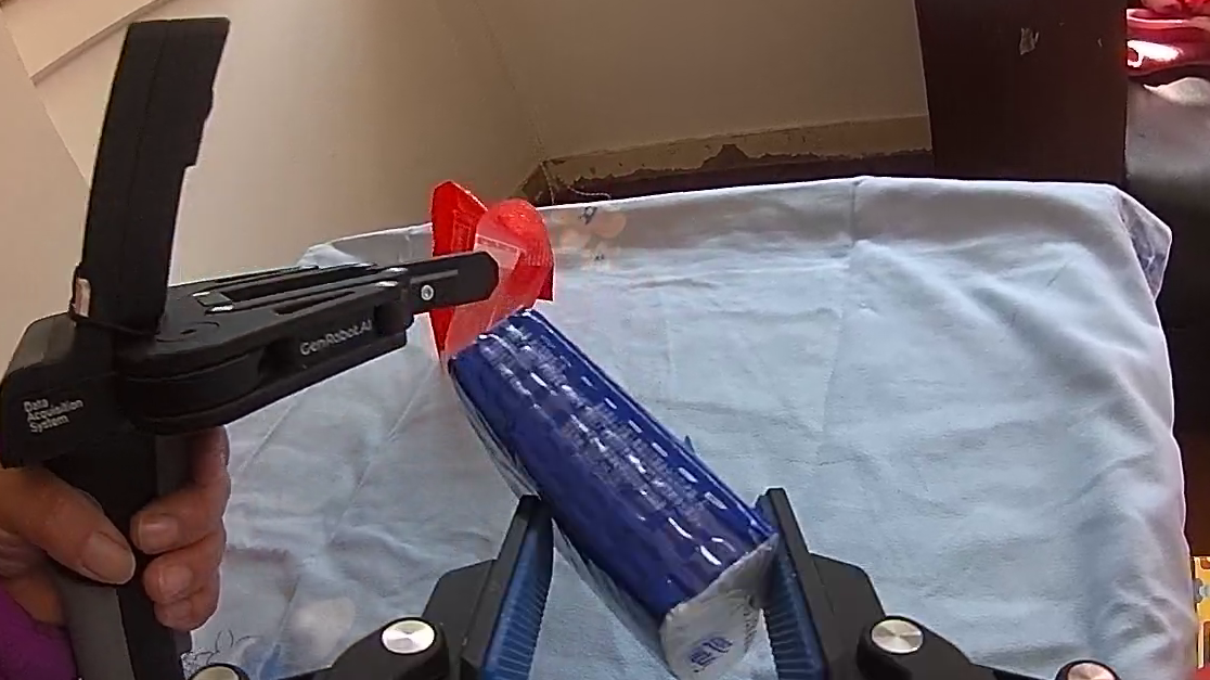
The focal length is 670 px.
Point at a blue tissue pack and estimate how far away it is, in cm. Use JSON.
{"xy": [651, 526], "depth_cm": 10.1}
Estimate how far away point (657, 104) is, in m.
1.411
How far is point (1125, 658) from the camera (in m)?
0.124
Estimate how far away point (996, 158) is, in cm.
51.6
